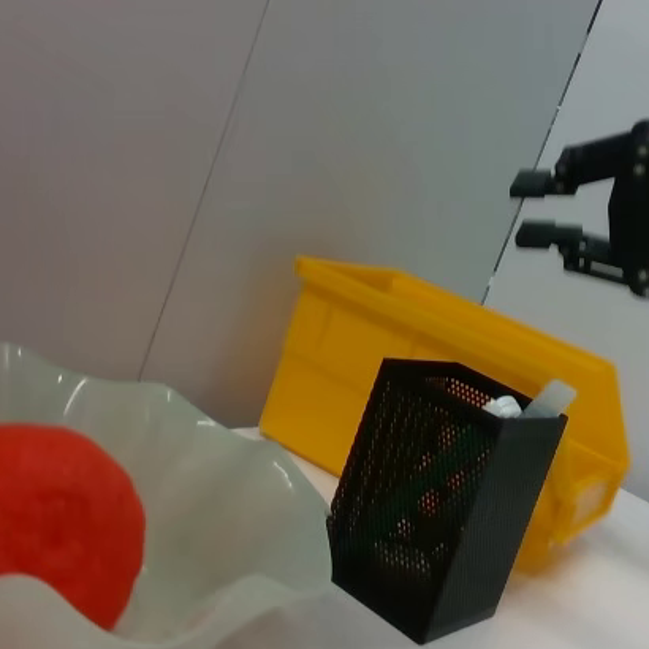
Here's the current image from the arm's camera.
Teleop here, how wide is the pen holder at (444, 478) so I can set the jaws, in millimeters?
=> Something like 95 millimeters.
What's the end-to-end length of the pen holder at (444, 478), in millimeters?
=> Somewhere around 133 millimeters.
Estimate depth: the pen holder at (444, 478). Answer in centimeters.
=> About 43 centimeters from the camera.
